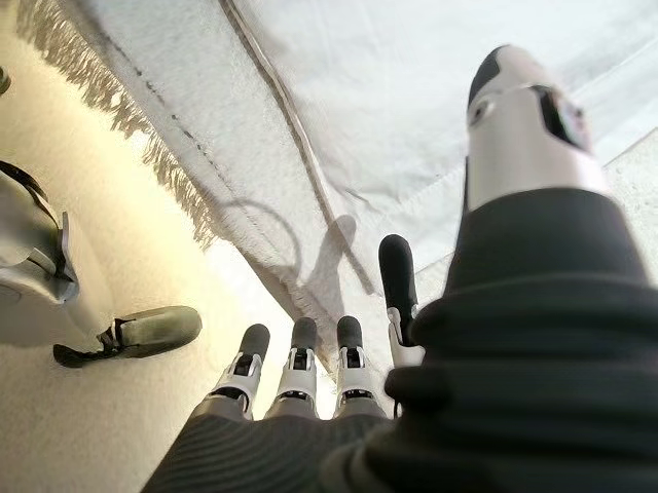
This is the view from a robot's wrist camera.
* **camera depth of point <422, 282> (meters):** 0.218
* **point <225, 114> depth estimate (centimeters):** 25.8
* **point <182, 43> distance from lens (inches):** 10.0
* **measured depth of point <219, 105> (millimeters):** 258
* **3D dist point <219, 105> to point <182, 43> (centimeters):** 5.7
